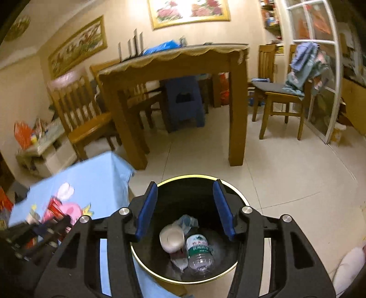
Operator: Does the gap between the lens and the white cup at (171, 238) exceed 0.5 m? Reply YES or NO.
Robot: NO
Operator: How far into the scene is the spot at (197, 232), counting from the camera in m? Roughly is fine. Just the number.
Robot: 0.40
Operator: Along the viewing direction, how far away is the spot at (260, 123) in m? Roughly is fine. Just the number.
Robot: 1.41
